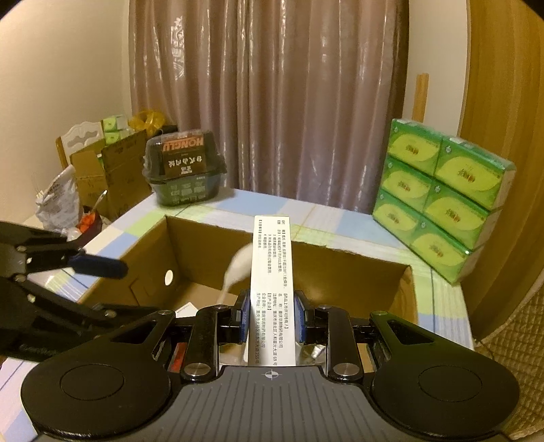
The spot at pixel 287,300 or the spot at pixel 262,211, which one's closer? the spot at pixel 287,300
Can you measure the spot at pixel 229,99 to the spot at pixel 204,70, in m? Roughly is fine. 0.3 meters
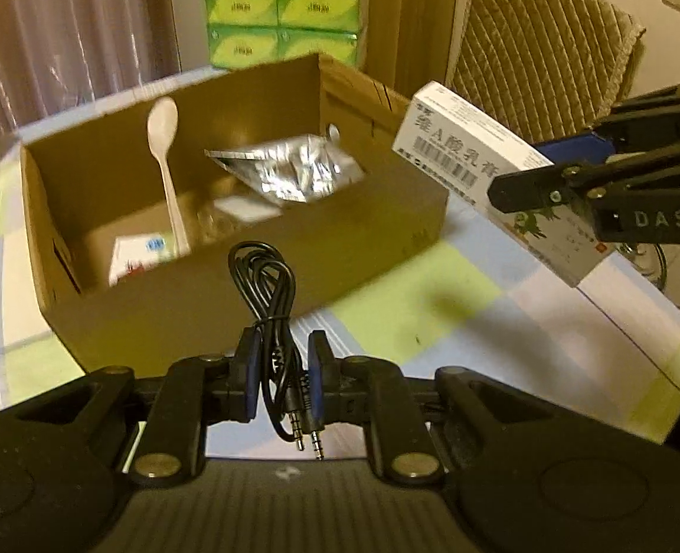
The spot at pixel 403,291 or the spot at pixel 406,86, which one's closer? the spot at pixel 403,291
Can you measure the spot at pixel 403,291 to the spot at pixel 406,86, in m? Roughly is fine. 0.8 meters
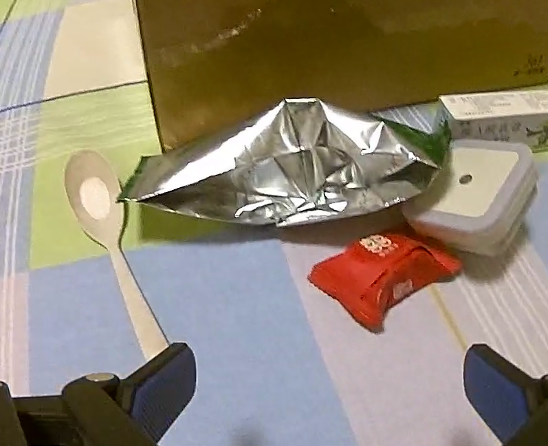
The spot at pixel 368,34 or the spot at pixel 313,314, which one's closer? the spot at pixel 313,314
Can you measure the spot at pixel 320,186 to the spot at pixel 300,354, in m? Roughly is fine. 0.1 meters
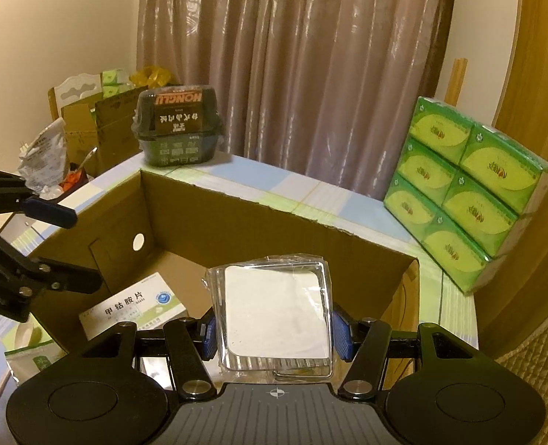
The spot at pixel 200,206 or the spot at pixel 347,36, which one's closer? the spot at pixel 200,206
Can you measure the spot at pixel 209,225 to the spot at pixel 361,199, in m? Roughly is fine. 0.3 meters
